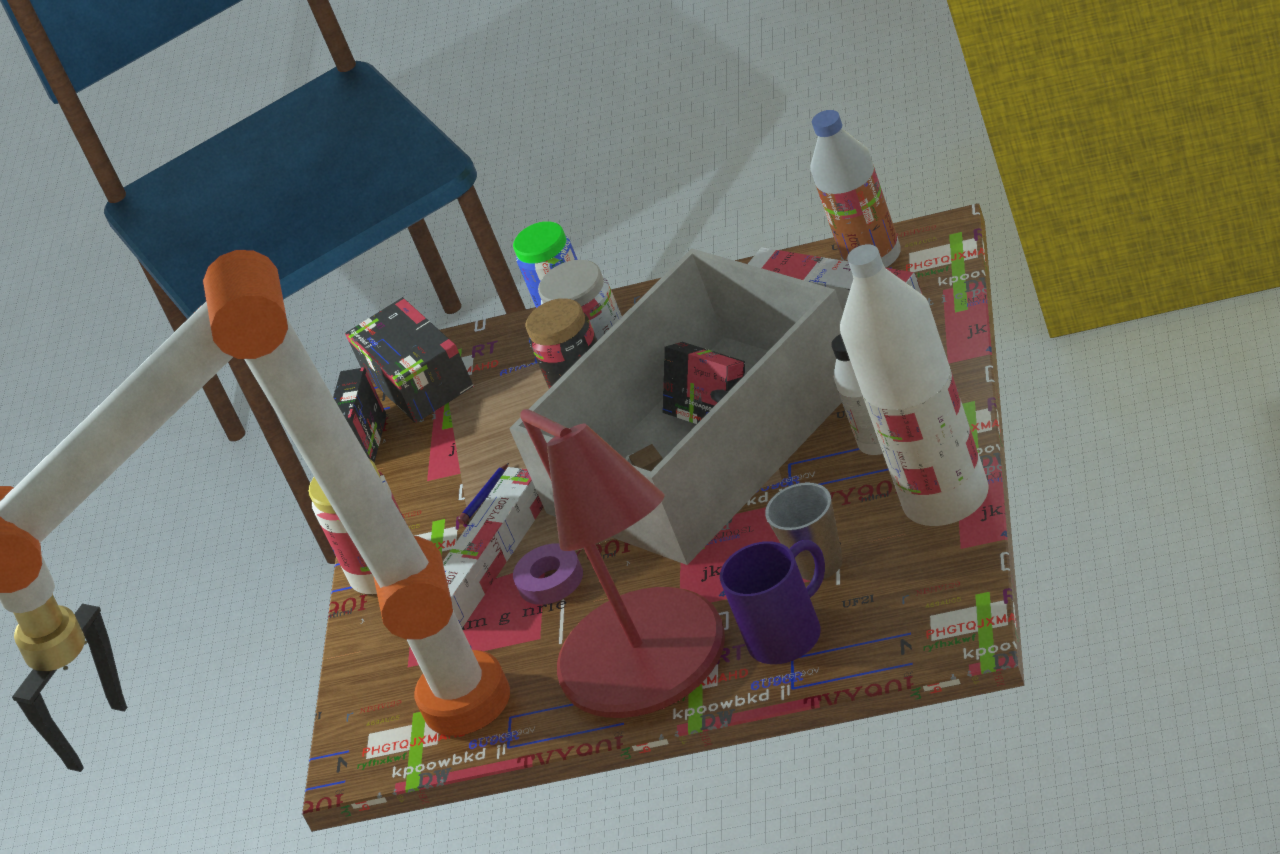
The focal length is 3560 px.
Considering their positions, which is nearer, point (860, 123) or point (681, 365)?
point (681, 365)

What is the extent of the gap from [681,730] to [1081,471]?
1.421 meters

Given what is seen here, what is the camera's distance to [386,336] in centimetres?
390.3

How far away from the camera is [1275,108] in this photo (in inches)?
182.69

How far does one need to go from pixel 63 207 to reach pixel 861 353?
2857 mm

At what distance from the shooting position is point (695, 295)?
376.6cm

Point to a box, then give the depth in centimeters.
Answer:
(409, 359), 385.8 centimeters

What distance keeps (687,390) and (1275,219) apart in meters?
1.349

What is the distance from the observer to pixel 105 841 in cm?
471.7

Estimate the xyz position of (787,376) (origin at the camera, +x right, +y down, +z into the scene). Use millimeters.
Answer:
(149, -51, 3602)

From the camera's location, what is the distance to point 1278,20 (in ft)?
14.936

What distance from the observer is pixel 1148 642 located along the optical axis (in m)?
4.400

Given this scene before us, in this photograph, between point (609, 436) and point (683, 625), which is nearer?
point (683, 625)

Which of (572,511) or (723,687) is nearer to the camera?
(572,511)

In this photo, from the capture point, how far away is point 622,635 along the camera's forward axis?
3482 mm

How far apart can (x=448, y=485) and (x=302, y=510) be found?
3.964 feet

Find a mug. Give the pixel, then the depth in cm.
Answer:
(773, 599), 335.8 cm

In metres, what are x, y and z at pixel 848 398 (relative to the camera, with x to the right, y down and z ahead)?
(0.208, -0.028, 3.555)

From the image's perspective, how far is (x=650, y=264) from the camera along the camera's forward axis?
17.444ft
